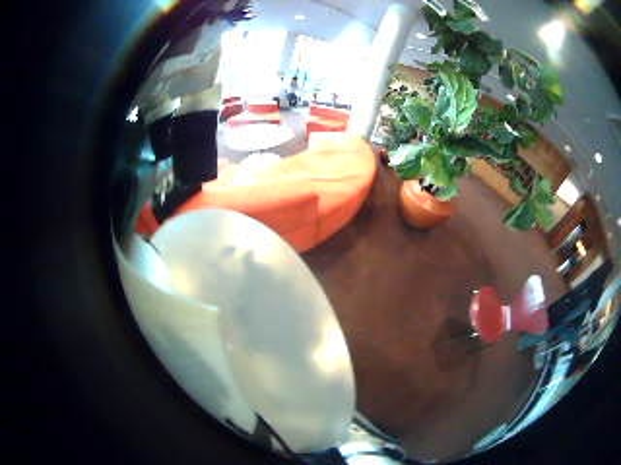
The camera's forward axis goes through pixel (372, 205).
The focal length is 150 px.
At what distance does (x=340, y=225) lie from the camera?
1364 millimetres

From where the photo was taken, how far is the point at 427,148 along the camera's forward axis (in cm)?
53.3

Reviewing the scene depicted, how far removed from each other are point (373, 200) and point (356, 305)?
4.208 feet

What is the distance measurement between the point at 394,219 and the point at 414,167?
108.9 cm

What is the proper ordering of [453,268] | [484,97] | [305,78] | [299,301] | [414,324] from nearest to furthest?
1. [299,301]
2. [414,324]
3. [453,268]
4. [484,97]
5. [305,78]

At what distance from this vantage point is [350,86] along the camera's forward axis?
14.635 feet

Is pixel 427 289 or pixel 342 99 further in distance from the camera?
pixel 342 99

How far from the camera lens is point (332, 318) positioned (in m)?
0.298

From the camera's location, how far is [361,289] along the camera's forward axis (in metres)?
1.075

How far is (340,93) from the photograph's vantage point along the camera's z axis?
15.436 ft

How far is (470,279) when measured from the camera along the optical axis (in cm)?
141.2

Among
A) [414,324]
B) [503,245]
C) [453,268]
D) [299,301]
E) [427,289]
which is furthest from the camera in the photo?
[503,245]

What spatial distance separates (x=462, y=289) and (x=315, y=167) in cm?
203.9

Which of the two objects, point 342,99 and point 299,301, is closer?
point 299,301

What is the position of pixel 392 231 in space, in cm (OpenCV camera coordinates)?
(22.7, 30.8, 164.6)

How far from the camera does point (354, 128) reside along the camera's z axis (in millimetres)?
2716

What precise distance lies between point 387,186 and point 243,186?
193.2 cm

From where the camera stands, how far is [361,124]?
8.588 ft

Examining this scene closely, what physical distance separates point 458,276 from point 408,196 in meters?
1.100

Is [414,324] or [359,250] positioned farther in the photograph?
[359,250]

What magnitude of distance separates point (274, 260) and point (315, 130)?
2.962 m

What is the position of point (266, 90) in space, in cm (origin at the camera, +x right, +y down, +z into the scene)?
(-402.8, -435.2, 371.8)

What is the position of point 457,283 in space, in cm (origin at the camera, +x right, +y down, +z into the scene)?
(91.9, 86.9, 133.4)
